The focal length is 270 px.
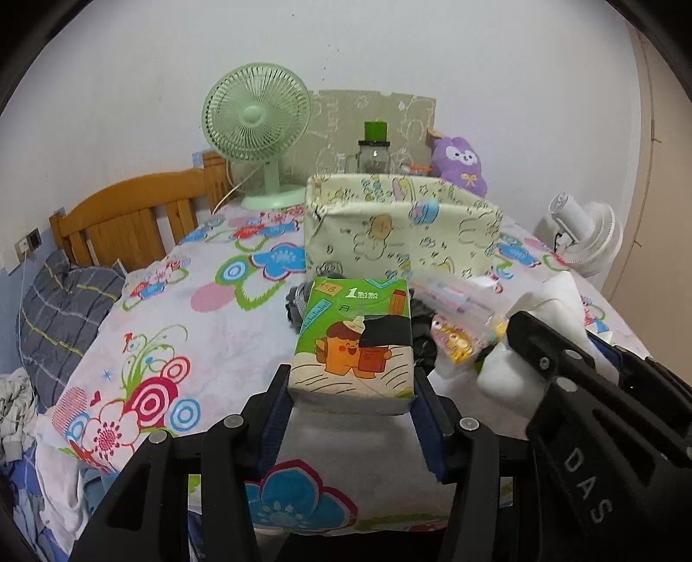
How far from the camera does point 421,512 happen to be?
4.25 inches

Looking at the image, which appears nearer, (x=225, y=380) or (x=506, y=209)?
(x=225, y=380)

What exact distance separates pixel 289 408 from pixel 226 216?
0.518 metres

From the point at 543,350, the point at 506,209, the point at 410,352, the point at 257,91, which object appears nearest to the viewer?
the point at 543,350

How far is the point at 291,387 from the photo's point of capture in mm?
101

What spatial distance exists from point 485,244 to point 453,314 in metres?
0.103

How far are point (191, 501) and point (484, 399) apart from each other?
207 mm

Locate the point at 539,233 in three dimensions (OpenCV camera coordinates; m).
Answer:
(0.696, -0.251, 0.769)

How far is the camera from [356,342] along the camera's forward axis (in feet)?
0.376

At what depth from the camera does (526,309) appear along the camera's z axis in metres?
0.111

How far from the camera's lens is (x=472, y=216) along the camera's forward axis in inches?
8.70

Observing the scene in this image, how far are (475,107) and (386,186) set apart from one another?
1.751ft

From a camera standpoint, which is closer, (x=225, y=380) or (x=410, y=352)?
(x=410, y=352)

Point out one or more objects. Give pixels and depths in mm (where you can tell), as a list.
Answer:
- tissue pack (353, 341): 115 mm
- green fan (257, 126): 385 mm
- fabric bin (402, 233): 223 mm
- clear plastic bag (454, 298)
- tablecloth (172, 320): 236 mm

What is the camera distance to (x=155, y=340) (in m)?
0.210

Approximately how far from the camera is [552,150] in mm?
584

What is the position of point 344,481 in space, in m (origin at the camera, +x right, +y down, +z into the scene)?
(-0.002, 0.101, 0.126)

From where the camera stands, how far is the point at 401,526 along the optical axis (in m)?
0.102
